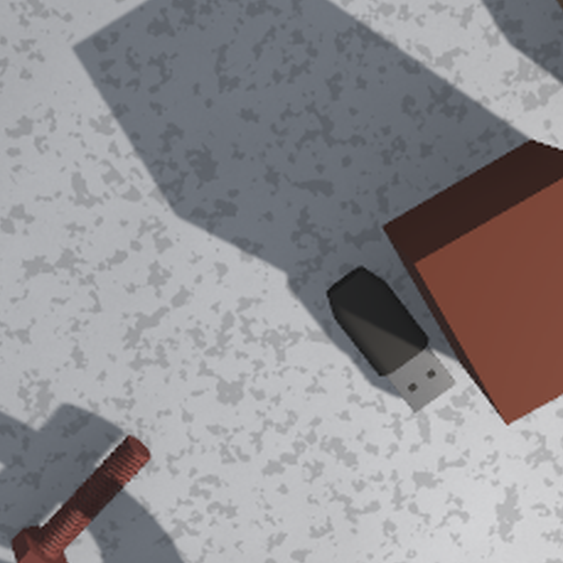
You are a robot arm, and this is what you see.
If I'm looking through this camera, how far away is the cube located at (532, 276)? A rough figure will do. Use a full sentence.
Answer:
The scene depth at the cube located at (532, 276) is 205 mm.
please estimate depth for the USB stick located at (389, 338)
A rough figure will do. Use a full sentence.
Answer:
The distance from the camera to the USB stick located at (389, 338) is 240 mm.
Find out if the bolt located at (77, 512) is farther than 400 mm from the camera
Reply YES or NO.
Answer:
NO.
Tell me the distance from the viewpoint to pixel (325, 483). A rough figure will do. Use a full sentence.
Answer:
Looking through the camera, pixel (325, 483) is about 256 mm away.
